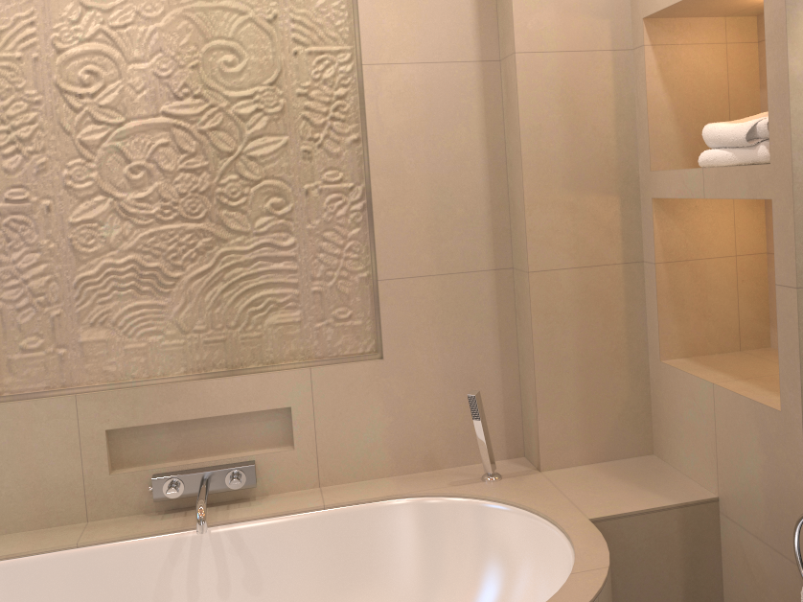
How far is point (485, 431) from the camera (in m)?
2.443
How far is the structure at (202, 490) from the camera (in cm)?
231.8
